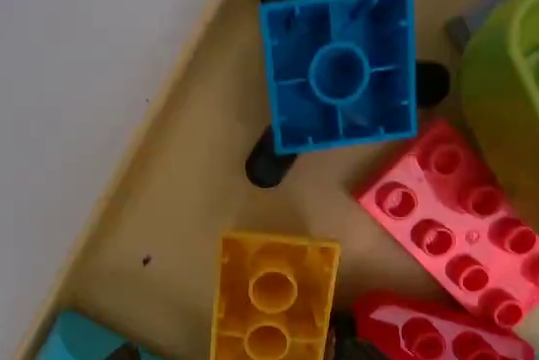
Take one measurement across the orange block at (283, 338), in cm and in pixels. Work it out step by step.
Real span ~ 3.3 cm
Edges: (212, 330), (324, 343)
Span in the image = sqrt((324 - 212)**2 + (343 - 330)**2) = 113 px
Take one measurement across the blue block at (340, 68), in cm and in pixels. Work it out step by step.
Real span ~ 3.3 cm
Edges: (267, 78), (415, 59)
Span in the image = sqrt((415 - 267)**2 + (78 - 59)**2) = 149 px
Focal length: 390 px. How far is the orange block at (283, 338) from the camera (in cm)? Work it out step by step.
Distance from the camera = focal length * real span / span in the image = 390 * 3.3 / 113 = 11.4 cm
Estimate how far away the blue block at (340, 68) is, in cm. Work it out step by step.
Distance from the camera = focal length * real span / span in the image = 390 * 3.3 / 149 = 8.6 cm
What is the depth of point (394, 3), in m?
0.084
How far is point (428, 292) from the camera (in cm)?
12.8
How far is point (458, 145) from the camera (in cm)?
10.7
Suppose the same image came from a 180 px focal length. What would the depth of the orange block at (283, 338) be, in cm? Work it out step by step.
Distance from the camera = focal length * real span / span in the image = 180 * 3.3 / 113 = 5.3 cm
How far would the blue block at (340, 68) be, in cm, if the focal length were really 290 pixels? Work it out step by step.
Distance from the camera = focal length * real span / span in the image = 290 * 3.3 / 149 = 6.4 cm
